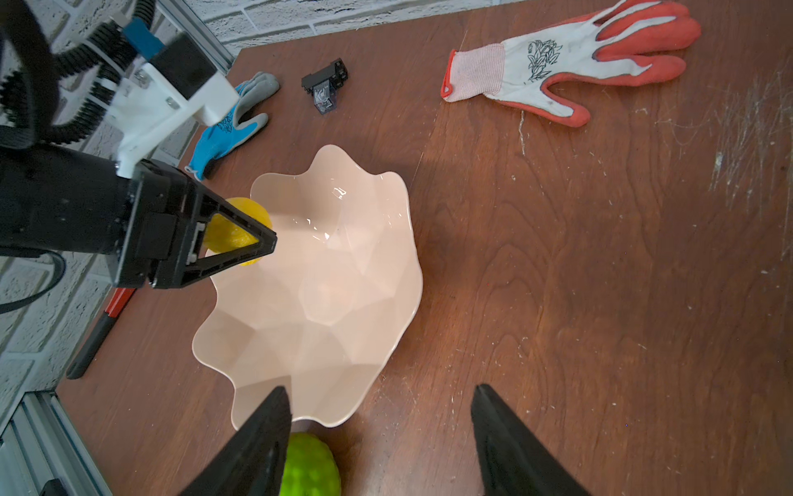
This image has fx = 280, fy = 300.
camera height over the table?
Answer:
The camera is at 266mm.
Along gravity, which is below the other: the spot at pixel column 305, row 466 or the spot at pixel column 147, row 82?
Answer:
It's the spot at pixel column 305, row 466.
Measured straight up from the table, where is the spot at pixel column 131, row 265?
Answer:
It's 179mm up.
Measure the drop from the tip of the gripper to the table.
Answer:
The drop is 169mm.
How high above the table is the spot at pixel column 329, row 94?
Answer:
Its height is 17mm.
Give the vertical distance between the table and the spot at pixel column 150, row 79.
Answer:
It's 207mm up.
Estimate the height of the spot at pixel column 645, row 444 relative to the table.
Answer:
Its height is 0mm.
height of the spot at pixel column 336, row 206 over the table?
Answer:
Its height is 23mm.
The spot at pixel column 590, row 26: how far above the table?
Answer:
Its height is 16mm.
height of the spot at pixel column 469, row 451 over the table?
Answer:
It's 0mm up.
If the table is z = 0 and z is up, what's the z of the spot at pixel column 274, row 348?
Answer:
Its height is 27mm.
